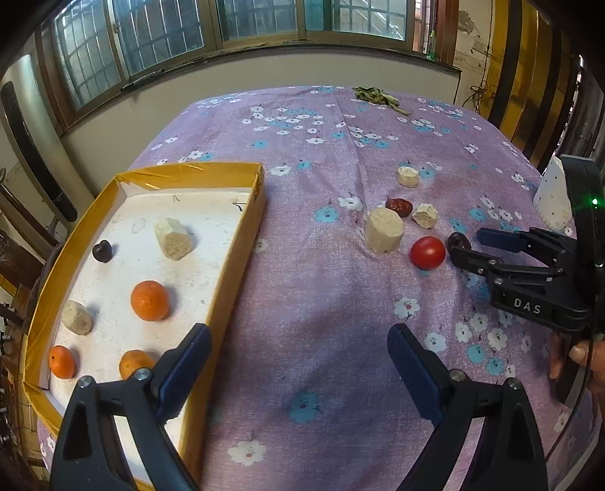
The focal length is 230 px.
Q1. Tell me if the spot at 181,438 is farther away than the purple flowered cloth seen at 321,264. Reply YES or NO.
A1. NO

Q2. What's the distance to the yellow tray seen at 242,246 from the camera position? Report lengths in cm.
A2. 18.2 cm

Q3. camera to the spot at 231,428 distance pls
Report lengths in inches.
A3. 4.9 in

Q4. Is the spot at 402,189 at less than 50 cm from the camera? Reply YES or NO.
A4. YES

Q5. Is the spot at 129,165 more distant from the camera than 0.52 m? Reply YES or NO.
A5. YES

